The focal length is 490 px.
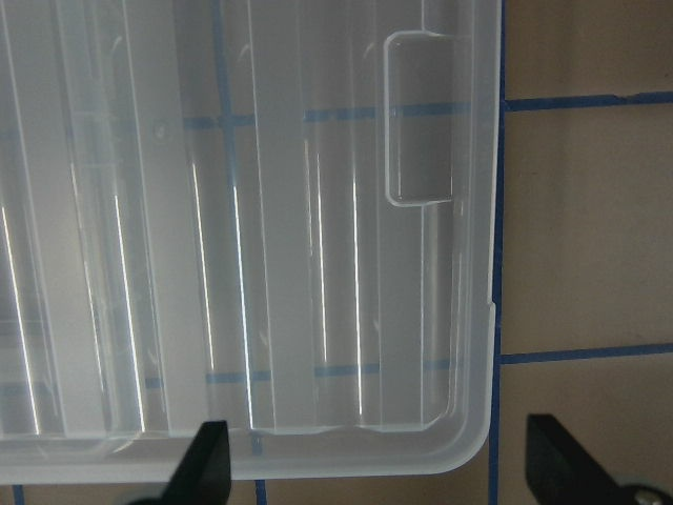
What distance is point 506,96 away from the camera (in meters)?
0.43

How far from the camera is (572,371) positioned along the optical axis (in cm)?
48.5

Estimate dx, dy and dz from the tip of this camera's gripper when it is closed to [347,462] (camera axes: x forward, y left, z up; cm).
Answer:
(15.3, 0.6, -7.7)

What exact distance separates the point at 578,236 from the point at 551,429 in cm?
36.8

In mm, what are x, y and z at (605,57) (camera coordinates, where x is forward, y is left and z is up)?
(425, -233, 171)

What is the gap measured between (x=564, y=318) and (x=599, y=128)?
0.18m

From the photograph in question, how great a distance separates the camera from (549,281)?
1.525ft

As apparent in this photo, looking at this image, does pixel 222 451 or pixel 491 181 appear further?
pixel 491 181

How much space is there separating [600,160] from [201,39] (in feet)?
1.21

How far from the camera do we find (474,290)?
0.949 feet

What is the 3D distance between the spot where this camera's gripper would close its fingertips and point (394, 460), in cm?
16.5

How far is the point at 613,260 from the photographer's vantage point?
0.46m

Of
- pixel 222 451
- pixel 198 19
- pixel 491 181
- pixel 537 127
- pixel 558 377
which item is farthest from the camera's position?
pixel 558 377

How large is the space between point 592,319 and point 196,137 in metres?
0.41

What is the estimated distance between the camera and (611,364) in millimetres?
485

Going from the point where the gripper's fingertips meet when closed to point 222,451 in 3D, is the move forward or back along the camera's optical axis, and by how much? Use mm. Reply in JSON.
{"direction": "back", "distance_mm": 21}

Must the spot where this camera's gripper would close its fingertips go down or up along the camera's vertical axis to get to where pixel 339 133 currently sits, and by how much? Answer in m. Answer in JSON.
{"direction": "up", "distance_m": 0.163}

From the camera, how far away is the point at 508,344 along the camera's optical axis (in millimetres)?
477

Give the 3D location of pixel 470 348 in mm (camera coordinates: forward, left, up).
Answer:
(297, -80, -58)

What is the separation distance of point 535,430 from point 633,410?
0.45m

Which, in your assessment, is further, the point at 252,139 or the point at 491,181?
the point at 252,139

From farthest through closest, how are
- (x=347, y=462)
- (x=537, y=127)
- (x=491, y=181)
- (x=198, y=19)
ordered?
(x=537, y=127) > (x=198, y=19) > (x=347, y=462) > (x=491, y=181)

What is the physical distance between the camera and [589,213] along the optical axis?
0.45m

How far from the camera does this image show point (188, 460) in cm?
12.1

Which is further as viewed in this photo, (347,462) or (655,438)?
(655,438)

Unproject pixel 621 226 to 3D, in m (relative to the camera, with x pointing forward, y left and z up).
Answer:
(0.456, -0.265, 0.024)

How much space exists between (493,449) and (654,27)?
421 mm
